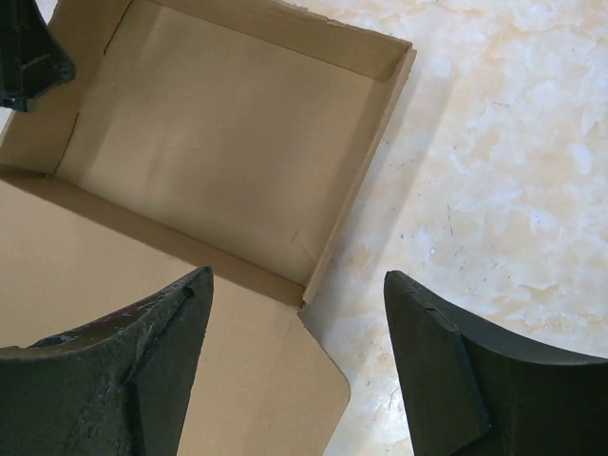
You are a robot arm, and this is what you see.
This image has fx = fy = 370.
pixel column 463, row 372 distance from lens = 8 cm
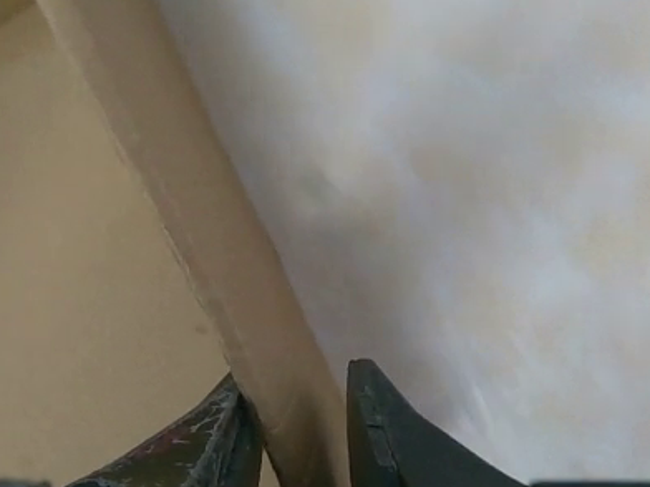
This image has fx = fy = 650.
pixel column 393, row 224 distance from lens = 17 cm
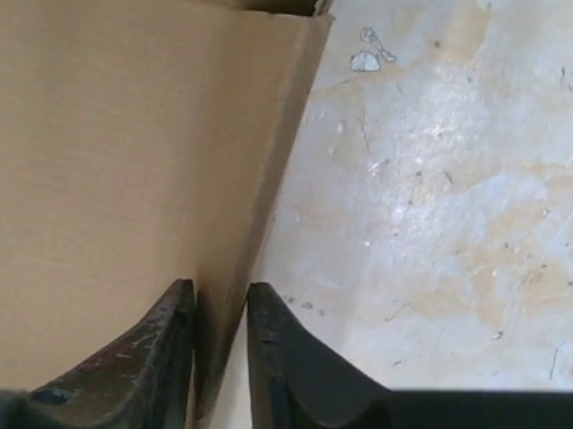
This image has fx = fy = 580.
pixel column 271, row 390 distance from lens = 8 cm
